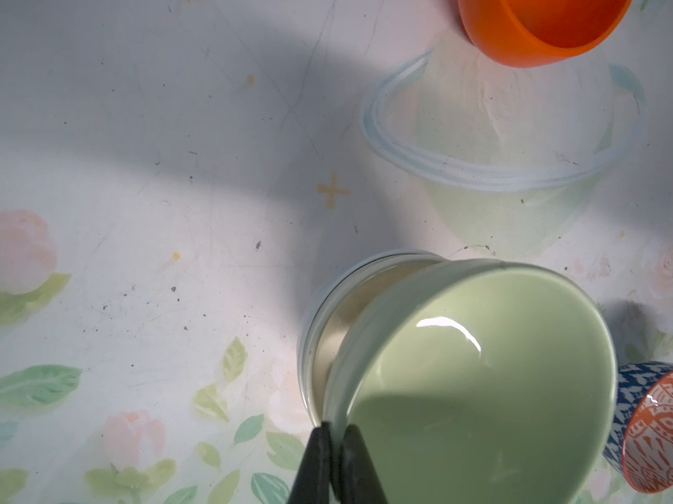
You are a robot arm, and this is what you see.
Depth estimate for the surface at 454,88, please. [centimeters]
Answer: 21.8 cm.
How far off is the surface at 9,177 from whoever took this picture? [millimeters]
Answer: 158 mm.
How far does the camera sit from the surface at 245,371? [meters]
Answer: 0.203 m.
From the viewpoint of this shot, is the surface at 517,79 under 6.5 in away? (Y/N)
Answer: N.
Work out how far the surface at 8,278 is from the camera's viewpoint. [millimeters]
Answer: 162 mm.
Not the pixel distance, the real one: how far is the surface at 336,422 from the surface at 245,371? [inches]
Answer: 5.6 in.
